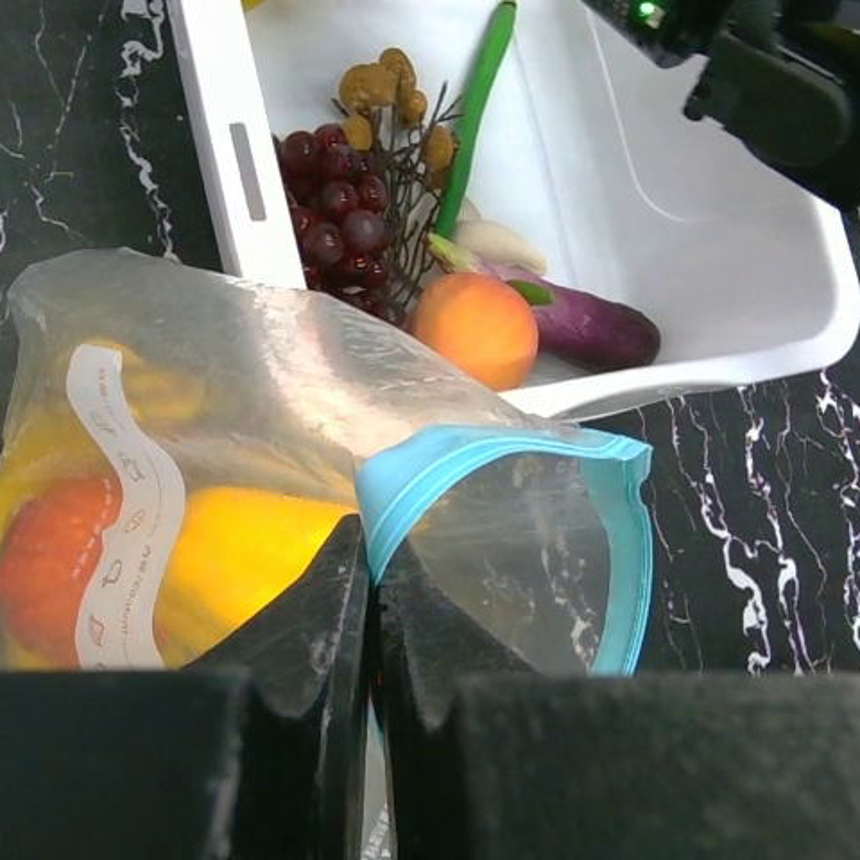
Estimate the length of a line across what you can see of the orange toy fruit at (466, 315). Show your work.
Actual span ≈ 6.6 cm
Edge pixels: (424, 289), (534, 358)
Apparent span = sqrt((534 - 424)^2 + (358 - 289)^2) = 130 px
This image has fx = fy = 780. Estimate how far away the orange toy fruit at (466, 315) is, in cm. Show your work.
Distance = focal length * actual span / apparent span = 780 * 6.6 / 130 = 39.6 cm
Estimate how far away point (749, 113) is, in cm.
27.0
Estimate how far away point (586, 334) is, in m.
0.449
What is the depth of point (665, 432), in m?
0.518
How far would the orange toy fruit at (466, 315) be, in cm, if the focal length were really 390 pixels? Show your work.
Distance = focal length * actual span / apparent span = 390 * 6.6 / 130 = 19.8 cm
